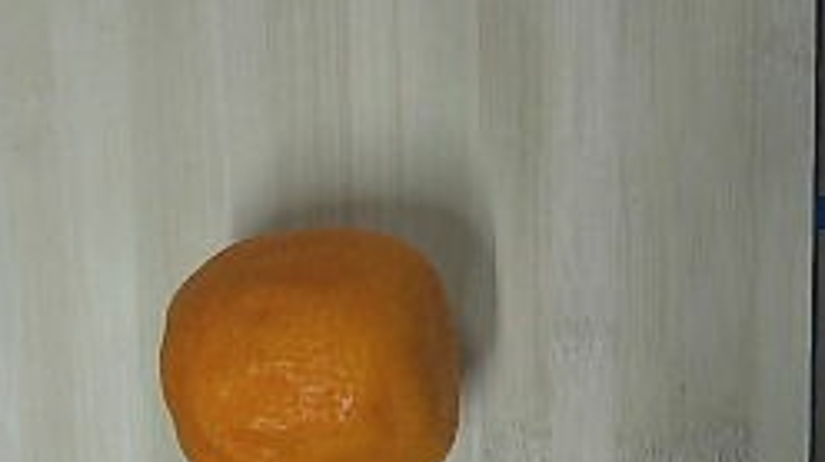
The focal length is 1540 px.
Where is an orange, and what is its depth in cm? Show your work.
Pixel: (307, 340)
Endpoints: (161, 372), (457, 372)
Apparent size = 457 - 161 = 296 px
Actual size ≈ 7.2 cm
Depth = focal length × actual size / apparent size = 1540 × 7.2 / 296 = 37.5 cm
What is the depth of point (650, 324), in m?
0.430
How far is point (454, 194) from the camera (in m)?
0.422
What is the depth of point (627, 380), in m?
0.433
